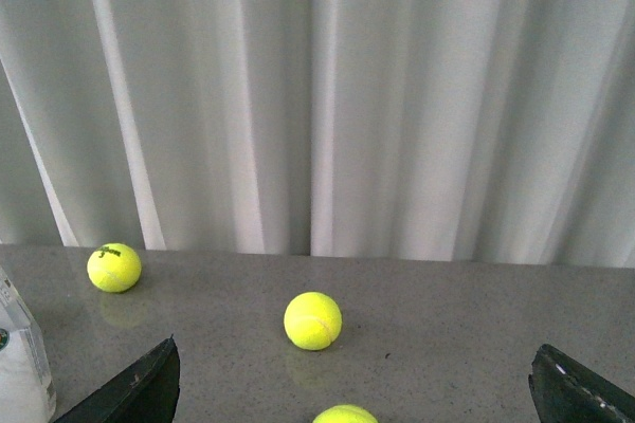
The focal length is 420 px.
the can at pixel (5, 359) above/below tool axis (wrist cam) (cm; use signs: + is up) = -16.9
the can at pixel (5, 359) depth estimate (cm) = 33.6
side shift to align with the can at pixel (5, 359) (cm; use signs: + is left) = 25.7
